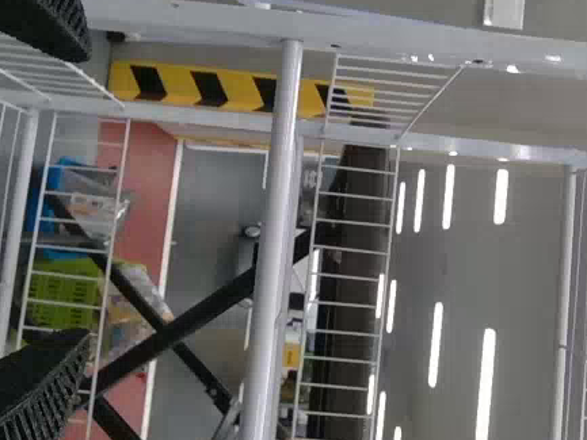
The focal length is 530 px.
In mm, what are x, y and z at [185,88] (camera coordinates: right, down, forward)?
(-323, -394, 1580)

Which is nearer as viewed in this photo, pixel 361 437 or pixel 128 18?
pixel 128 18

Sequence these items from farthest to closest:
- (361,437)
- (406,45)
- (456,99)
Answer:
(456,99) → (361,437) → (406,45)

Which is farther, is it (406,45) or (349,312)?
(349,312)

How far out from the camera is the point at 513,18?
152.4 cm

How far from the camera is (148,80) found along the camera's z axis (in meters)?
1.589

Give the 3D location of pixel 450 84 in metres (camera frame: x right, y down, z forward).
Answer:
(0.458, -0.396, 1.525)

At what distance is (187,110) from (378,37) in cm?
30.2

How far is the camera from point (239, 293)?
0.729m

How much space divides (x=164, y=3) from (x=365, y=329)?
14.15 inches

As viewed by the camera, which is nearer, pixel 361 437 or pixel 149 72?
pixel 361 437

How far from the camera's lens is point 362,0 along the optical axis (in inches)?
61.24

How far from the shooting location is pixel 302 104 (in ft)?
5.119

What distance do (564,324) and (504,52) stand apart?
346mm

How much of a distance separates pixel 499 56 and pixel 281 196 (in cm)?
13.4

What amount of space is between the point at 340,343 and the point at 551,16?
142.4 cm

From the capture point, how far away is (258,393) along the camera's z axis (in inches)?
10.56

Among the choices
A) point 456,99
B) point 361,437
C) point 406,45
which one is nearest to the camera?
point 406,45

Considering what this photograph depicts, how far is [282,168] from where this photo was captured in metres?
0.273

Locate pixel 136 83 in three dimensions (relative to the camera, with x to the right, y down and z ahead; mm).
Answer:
(-473, -414, 1592)

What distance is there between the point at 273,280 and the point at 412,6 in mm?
1485

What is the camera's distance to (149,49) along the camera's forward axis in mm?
1592

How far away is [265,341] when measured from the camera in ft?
0.885
